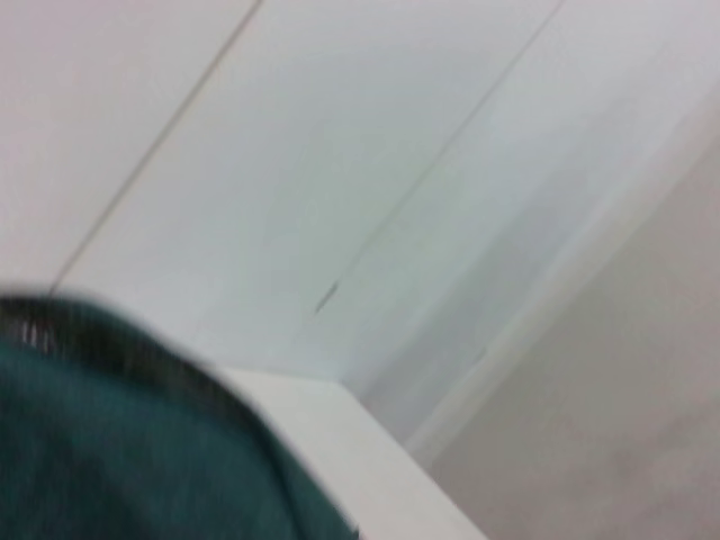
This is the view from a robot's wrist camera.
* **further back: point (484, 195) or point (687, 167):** point (687, 167)
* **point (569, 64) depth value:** 907 mm
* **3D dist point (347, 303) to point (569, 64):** 431 mm
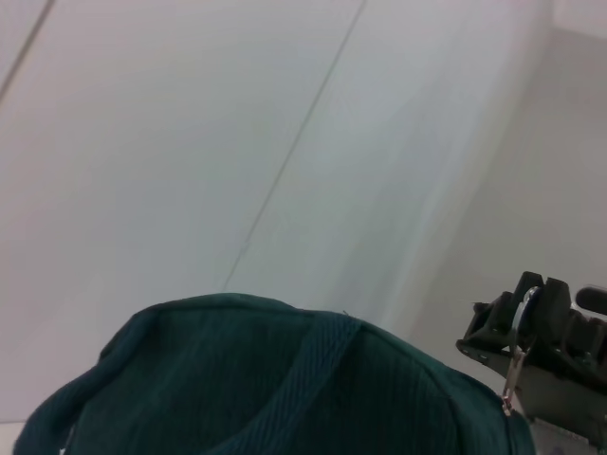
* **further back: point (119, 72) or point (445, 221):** point (445, 221)
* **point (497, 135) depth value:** 1515 mm
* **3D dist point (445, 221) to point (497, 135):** 284 mm
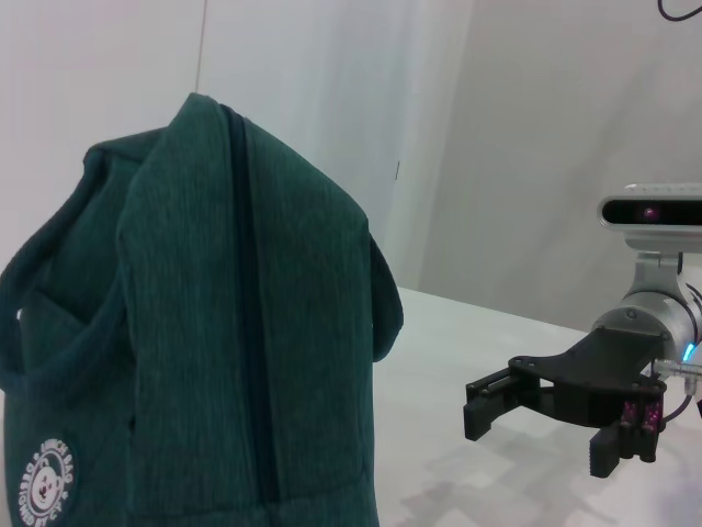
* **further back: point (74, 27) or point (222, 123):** point (74, 27)
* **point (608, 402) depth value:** 364 mm
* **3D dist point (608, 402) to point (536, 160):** 1346 mm
